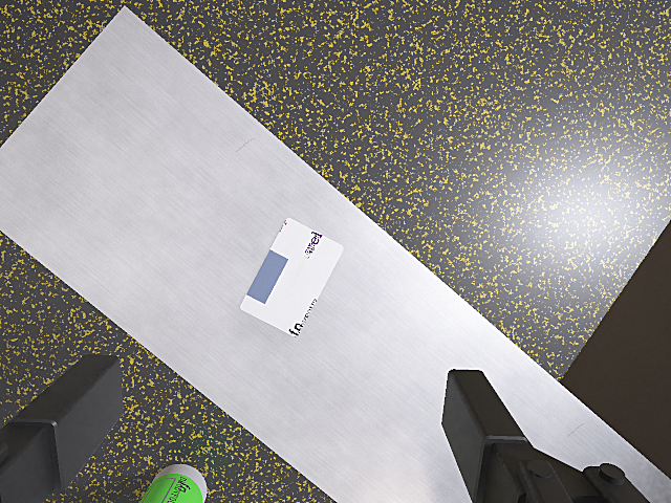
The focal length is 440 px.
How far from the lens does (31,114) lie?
34.8 centimetres

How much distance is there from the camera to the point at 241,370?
14.33 inches

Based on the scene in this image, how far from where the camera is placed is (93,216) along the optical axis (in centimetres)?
35.3

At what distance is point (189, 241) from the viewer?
1.175ft

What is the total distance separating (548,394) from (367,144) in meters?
0.267

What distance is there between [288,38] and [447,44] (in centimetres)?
13.2

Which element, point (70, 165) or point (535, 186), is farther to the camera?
point (535, 186)

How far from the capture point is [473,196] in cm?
37.3

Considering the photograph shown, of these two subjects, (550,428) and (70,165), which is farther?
(550,428)

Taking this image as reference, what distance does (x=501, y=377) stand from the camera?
1.238ft

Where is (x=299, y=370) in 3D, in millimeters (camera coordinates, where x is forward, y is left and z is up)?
(367, 30, -100)

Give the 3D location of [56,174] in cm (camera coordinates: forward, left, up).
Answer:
(35.1, 22.4, 6.2)

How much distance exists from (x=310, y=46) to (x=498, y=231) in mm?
221

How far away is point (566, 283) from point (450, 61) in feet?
0.706

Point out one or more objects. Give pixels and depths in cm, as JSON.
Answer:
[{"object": "card", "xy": [291, 277], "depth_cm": 36.3}]

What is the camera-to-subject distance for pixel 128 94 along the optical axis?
1.154ft

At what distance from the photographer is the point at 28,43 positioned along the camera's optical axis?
34.8 centimetres
